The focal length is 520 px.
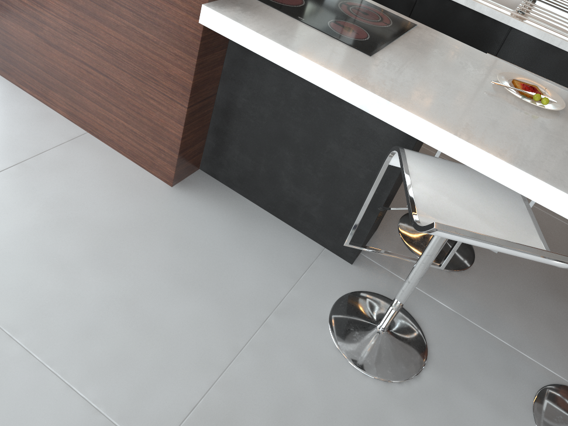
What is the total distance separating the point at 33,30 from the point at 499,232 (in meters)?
1.86

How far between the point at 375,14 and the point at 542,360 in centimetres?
140

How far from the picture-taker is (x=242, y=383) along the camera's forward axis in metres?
1.52

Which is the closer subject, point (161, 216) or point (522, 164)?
point (522, 164)

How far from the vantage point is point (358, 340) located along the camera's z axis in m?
1.72

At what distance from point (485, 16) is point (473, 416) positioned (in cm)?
191

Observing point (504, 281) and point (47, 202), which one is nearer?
point (47, 202)

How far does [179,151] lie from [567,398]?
160cm

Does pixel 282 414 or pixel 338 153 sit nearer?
pixel 282 414

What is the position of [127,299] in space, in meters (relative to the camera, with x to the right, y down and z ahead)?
(-0.48, 0.26, 1.61)

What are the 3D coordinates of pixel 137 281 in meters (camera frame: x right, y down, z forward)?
(-0.47, 0.22, 1.67)

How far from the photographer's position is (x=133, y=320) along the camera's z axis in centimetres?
156

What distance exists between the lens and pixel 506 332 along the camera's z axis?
1.97 m

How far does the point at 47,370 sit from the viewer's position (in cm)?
139

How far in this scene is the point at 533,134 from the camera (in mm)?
1482

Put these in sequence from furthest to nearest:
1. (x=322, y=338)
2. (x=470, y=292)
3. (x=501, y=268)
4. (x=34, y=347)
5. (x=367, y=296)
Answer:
1. (x=501, y=268)
2. (x=470, y=292)
3. (x=367, y=296)
4. (x=322, y=338)
5. (x=34, y=347)

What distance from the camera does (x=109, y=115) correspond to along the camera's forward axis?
202 cm

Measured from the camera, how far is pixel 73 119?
2.14 meters

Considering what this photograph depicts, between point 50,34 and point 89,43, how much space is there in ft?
0.71

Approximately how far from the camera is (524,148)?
4.58 feet

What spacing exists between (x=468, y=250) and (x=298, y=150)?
3.03 feet

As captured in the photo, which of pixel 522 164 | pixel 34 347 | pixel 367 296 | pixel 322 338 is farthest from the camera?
pixel 367 296

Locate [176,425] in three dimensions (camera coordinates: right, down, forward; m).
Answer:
(-0.28, 0.55, 1.38)
